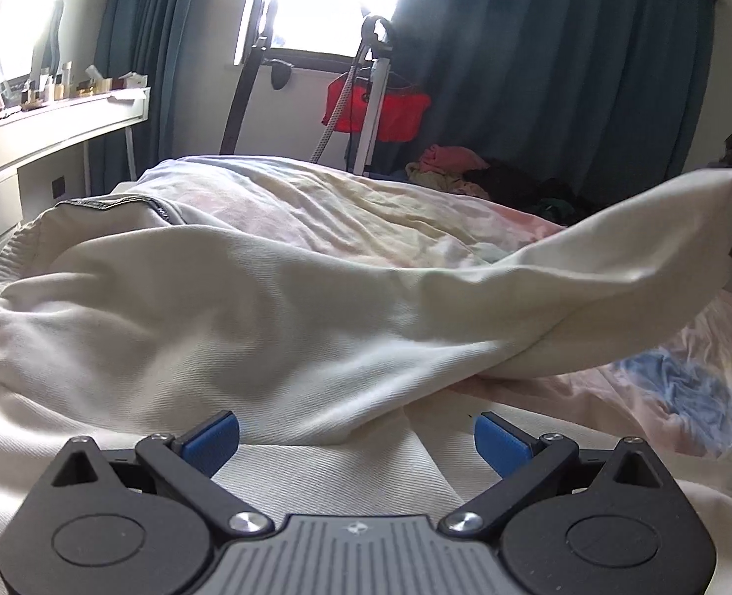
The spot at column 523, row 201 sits 136.4 cm from the camera.
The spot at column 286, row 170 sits 56.6 cm from the camera.
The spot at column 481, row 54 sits 138.1 cm from the camera.
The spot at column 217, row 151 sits 166.4 cm from the camera.
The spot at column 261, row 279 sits 21.9 cm from the camera.
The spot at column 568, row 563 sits 4.1 cm from the camera.
